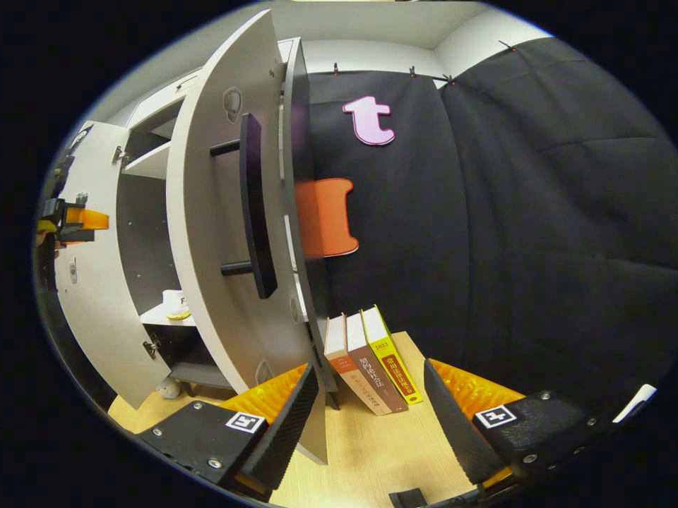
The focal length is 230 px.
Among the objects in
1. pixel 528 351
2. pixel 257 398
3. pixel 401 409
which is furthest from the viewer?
pixel 528 351

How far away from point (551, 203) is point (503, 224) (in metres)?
0.220

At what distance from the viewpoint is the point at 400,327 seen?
2.289ft

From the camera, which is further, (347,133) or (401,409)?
(347,133)

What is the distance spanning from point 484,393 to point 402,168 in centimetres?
72.7

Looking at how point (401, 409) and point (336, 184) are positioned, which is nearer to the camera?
point (401, 409)

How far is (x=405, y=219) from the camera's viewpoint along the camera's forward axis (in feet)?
2.225

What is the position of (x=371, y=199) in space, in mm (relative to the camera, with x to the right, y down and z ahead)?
(94, -187, 651)

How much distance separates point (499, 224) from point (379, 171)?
47.9 centimetres

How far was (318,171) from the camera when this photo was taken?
619 mm

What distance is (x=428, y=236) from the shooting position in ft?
2.286

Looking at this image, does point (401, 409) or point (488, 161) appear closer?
point (401, 409)

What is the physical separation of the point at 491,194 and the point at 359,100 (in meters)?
0.618

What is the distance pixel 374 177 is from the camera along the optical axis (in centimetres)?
65.0

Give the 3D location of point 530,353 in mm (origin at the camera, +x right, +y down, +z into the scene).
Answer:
(658, 398, 495)

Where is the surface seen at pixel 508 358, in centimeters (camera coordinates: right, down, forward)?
(63.5, 45.7, 59.1)

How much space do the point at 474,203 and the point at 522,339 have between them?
611mm

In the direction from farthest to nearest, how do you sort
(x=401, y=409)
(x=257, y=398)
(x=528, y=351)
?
(x=528, y=351)
(x=401, y=409)
(x=257, y=398)

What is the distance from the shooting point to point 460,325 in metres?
0.742

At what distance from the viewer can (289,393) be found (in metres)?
0.100

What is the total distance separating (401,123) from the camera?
66.2 centimetres

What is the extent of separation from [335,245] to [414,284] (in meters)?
0.300

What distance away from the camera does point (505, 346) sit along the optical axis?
0.616 meters
